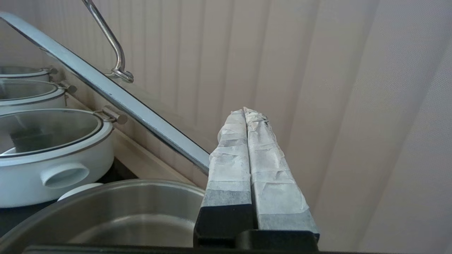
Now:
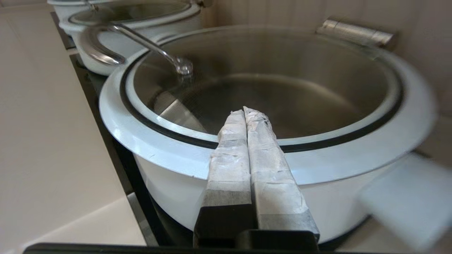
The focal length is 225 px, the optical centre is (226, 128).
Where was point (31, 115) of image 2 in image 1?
out of view
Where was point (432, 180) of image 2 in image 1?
out of view
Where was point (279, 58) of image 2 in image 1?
[171, 208]
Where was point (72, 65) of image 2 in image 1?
out of view
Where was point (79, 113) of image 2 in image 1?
out of view
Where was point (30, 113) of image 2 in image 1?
out of view
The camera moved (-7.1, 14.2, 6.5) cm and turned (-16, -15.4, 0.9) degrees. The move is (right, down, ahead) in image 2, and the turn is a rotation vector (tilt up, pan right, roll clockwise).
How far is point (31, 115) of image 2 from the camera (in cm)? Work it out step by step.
Match in image 1: out of view, so can't triangulate
Estimated depth: about 39.4 cm
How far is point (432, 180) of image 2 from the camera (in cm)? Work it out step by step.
Match in image 1: out of view, so can't triangulate
Estimated depth: about 18.1 cm
